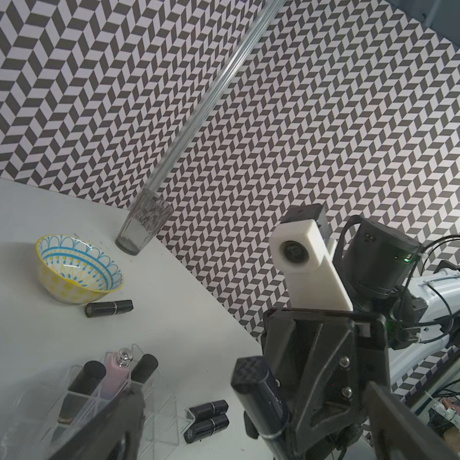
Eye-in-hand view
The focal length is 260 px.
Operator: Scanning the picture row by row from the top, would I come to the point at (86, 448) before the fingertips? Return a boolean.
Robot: false
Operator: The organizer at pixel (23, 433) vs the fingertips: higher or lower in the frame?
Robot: lower
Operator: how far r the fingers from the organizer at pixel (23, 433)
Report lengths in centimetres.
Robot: 26.0 cm
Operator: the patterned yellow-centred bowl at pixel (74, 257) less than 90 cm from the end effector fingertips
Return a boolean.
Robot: true
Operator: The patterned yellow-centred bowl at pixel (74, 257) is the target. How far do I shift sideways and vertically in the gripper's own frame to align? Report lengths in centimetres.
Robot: 27.4 cm to the left, then 11.4 cm down
